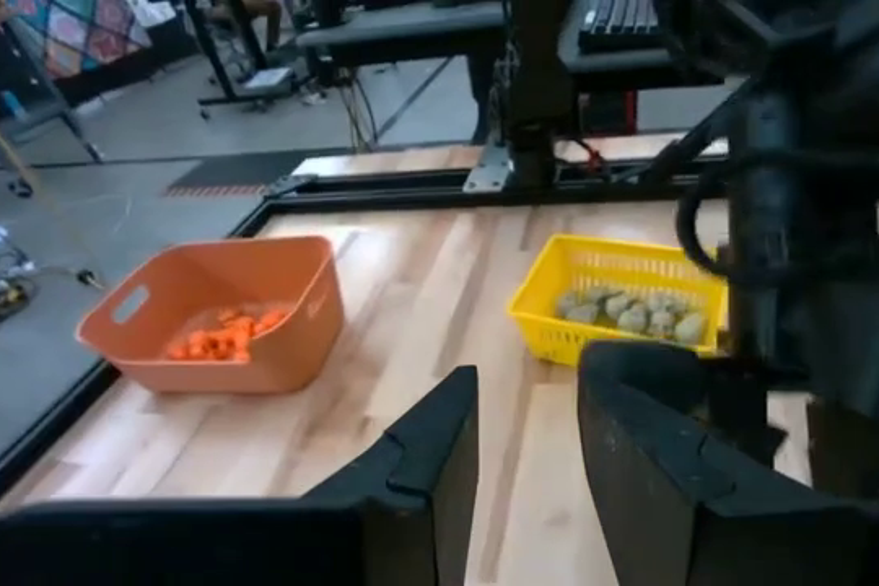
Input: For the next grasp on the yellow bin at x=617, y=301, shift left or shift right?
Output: right
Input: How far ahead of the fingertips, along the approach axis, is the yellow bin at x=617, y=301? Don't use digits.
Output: thirty-two centimetres
